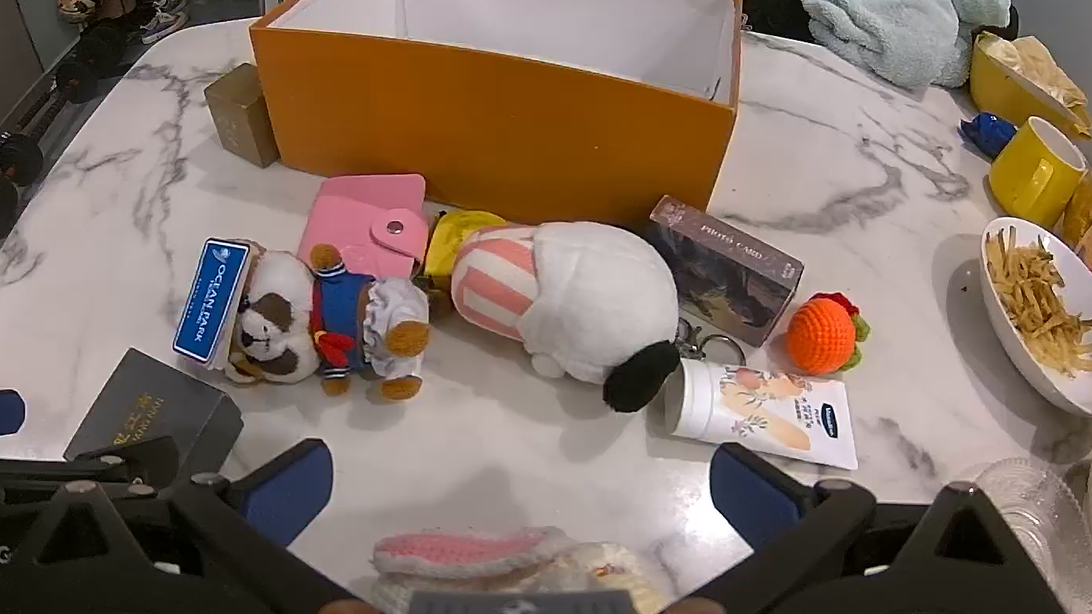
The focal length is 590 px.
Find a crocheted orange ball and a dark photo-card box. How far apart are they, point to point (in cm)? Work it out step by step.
Crocheted orange ball: at (822, 337), depth ~ 29.0 cm
Dark photo-card box: at (726, 266), depth ~ 29.6 cm
Difference across the image ~ 6.8 cm
Depth difference = 29.6 - 29.0 = 0.6 cm
Straight-line distance = sqrt(difference across the image**2 + depth difference**2) = sqrt(6.8**2 + 0.6**2) = 6.8 cm
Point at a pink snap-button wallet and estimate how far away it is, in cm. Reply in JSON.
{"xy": [369, 228], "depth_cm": 34.1}
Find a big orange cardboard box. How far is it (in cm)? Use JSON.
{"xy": [500, 122], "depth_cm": 31.6}
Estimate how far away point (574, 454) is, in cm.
28.3
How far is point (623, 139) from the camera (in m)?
0.30
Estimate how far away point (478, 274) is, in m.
0.27
